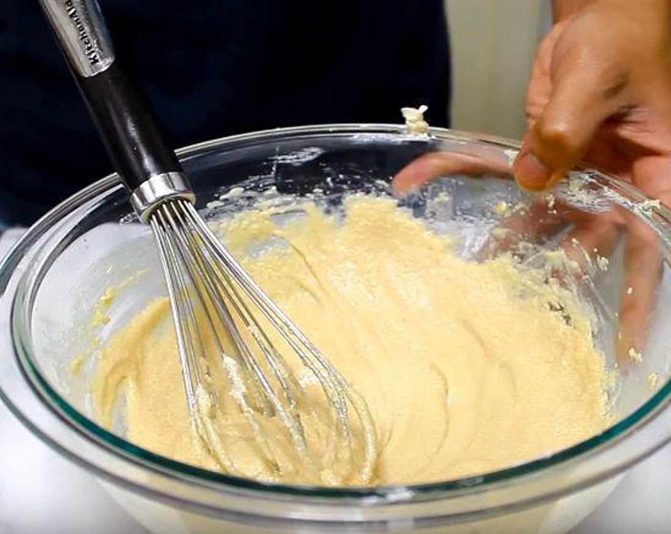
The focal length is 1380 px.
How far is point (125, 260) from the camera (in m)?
0.639
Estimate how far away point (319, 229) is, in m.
0.683
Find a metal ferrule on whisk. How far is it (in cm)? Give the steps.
Pixel: (160, 193)
Edge pixels: (131, 204), (188, 180)
Apparent size = √((188 − 131)² + (204 − 180)²) = 62 px
Real size ≈ 2.5 cm
Depth = focal length × real size ÷ apparent size = 1380 × 2.5 ÷ 62 = 55.6 cm
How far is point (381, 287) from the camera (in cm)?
67.1
